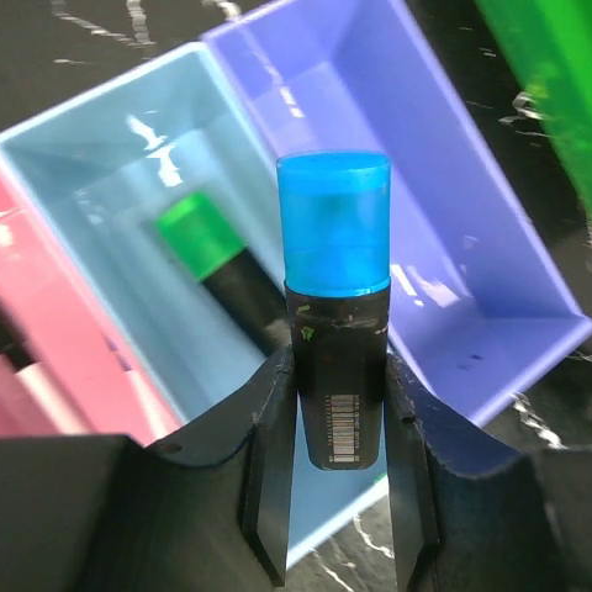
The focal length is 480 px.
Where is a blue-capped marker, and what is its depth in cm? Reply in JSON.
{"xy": [332, 191], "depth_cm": 10.3}
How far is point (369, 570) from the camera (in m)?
0.25
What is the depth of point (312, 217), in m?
0.11
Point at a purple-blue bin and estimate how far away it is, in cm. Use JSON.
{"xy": [329, 74], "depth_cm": 24.2}
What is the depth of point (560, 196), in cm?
27.7
